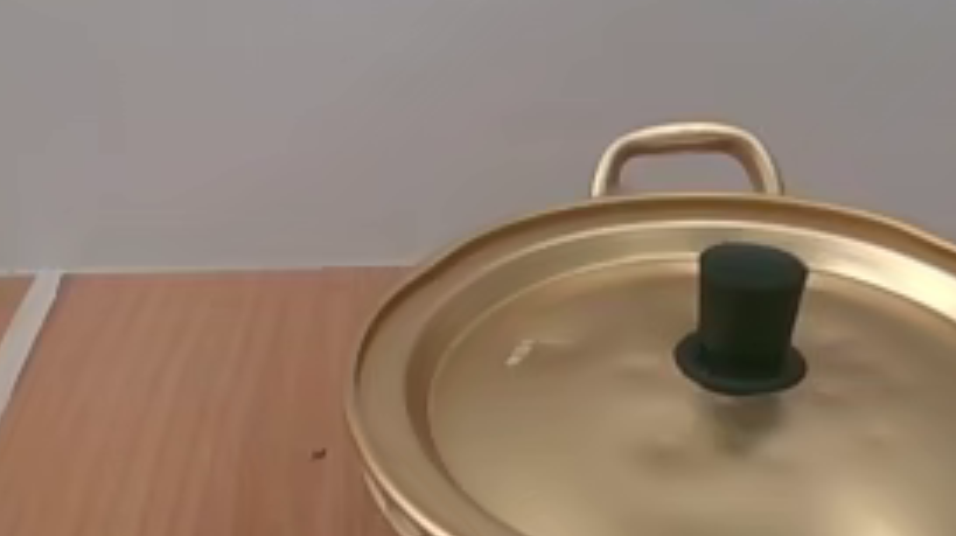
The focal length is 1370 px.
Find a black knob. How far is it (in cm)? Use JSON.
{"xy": [737, 355], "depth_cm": 28.6}
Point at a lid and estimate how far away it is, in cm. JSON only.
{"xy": [660, 411], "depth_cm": 28.1}
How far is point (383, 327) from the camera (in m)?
0.316
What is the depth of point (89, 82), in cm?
46.3
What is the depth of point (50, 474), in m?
0.396
